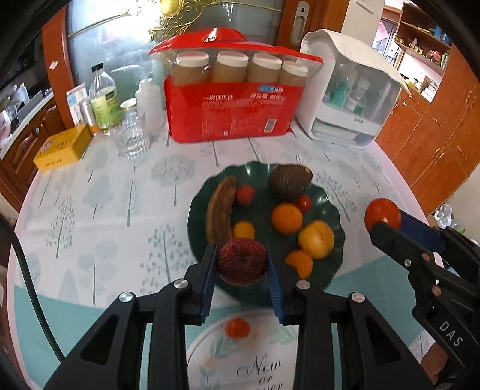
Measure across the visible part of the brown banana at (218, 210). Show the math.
Real size ~ 3.3 cm
Opposite edges: (206, 210), (231, 212)
Size in the image = sqrt((231 - 206)**2 + (212 - 210)**2) = 25 px
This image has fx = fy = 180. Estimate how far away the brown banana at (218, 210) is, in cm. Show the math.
Depth = focal length * real size / size in the image = 180 * 3.3 / 25 = 23.8 cm
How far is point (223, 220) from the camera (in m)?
0.240
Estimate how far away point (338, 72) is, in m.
0.300
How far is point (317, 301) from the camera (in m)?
0.064
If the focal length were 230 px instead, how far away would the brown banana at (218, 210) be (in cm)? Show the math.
Depth = focal length * real size / size in the image = 230 * 3.3 / 25 = 30.4 cm
